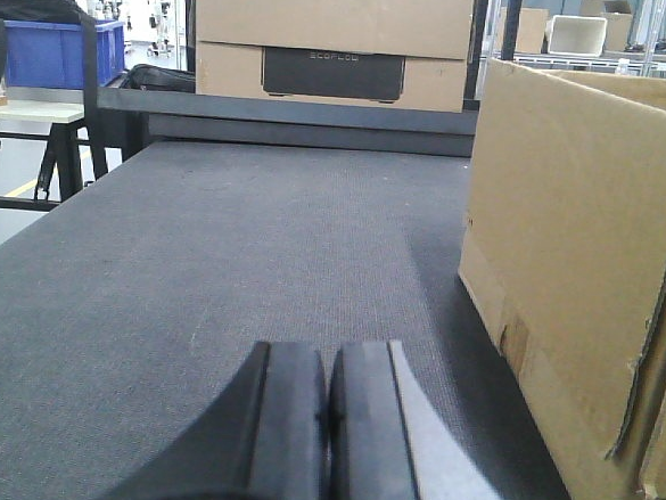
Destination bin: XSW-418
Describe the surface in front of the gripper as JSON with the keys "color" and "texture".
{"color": "dark grey", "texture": "matte, finely textured"}
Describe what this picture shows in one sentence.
A two-fingered gripper reaches over a dark, flat surface with an open cardboard box on the right, another cardboard box with a dark label at the back, and a blue bin in the background on the left.
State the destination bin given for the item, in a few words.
XSW-418
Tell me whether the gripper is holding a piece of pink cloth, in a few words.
No, it isn't.
Say the depth of the carton at (581,253). Round it.
The depth is 29 cm.
In the actual world, the blue bin at (47,51) is how far from the point at (218,253)? Round it.
I'd say 106 cm.
Work out which of the point at (218,253) and the dark label at (334,75) is closer to the camera.
Looks like the point at (218,253).
